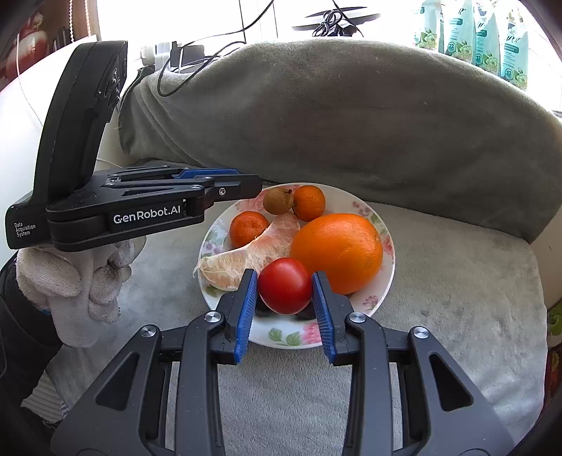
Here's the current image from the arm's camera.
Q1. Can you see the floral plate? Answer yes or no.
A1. Yes.

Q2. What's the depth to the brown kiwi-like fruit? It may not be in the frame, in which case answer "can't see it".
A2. 0.212 m.

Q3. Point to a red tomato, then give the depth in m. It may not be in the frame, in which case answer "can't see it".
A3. (285,285), 0.112 m

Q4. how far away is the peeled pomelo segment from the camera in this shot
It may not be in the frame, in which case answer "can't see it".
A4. 0.174 m.

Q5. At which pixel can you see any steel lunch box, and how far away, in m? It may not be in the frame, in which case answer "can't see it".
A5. can't see it

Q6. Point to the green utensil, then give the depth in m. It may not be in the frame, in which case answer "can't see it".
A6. can't see it

